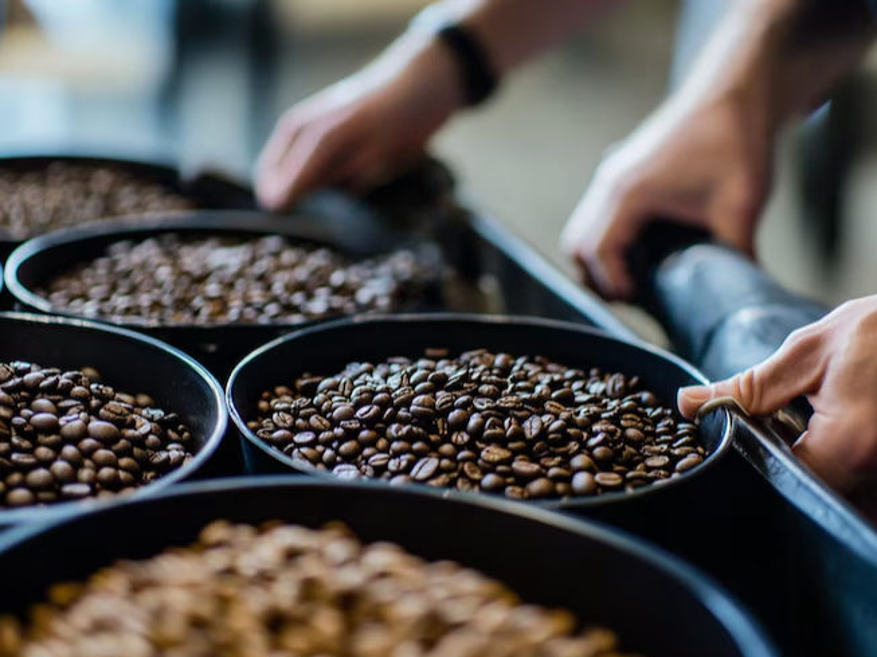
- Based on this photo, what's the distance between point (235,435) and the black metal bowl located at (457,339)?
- 18.0 cm.
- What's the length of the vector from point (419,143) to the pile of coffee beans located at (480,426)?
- 57.6 cm.
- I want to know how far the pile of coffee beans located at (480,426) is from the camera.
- 80.7 cm.
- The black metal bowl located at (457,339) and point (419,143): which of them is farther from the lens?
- Point (419,143).
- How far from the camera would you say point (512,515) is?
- 68.9 cm.
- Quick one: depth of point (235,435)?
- 79.0 cm.
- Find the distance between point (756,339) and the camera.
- 88.8 cm.
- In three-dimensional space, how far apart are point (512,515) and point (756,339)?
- 24.8 cm.
